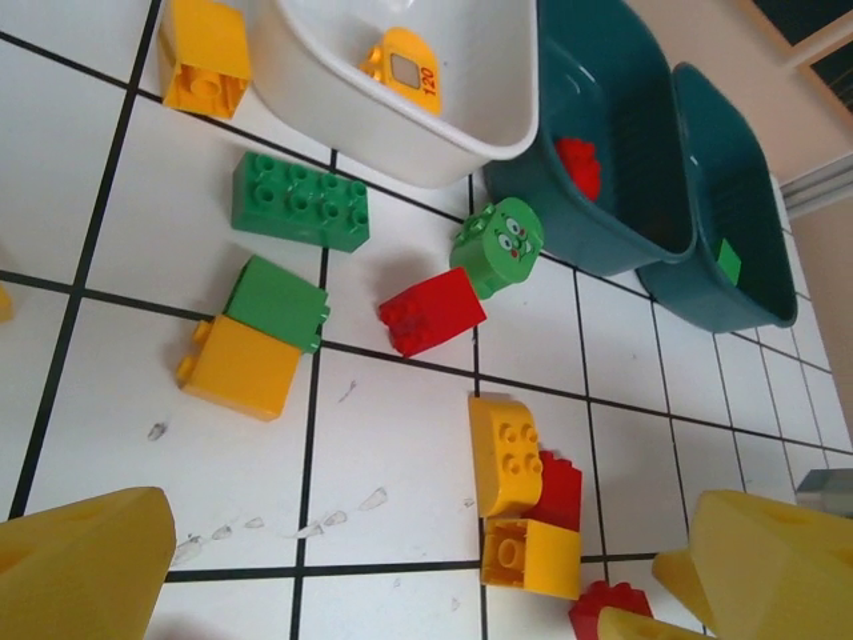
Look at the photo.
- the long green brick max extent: 6.5 cm
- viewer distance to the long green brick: 24.5 cm
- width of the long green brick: 3.5 cm
